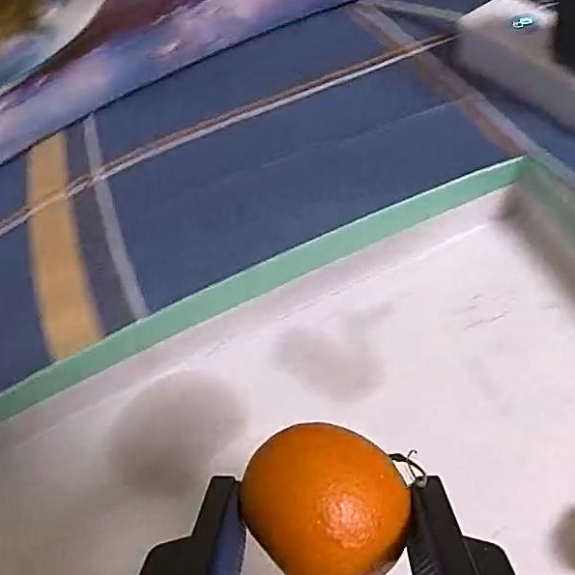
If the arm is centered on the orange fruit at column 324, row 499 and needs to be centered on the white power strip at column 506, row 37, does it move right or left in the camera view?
Right
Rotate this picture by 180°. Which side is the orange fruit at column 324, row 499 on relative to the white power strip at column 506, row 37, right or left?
Right
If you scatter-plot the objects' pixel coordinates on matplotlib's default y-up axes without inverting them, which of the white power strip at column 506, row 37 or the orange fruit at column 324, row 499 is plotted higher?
The orange fruit
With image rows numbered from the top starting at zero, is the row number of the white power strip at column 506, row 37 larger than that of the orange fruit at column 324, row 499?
No
